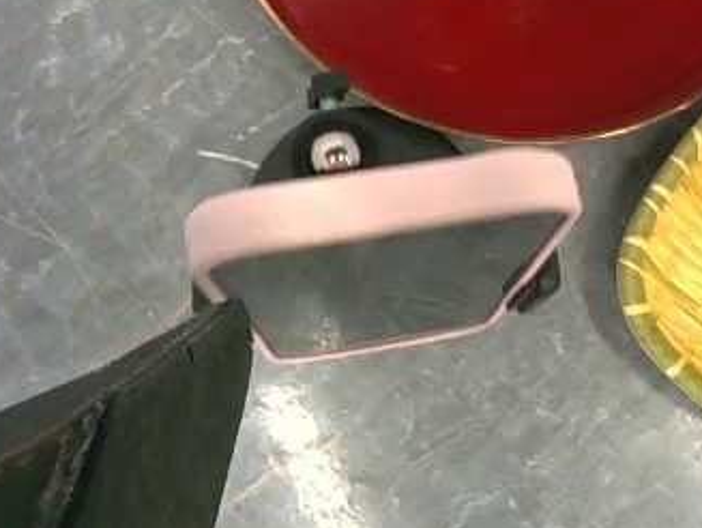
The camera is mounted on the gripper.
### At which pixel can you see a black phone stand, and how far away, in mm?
(348, 149), 236 mm

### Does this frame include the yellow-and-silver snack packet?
No

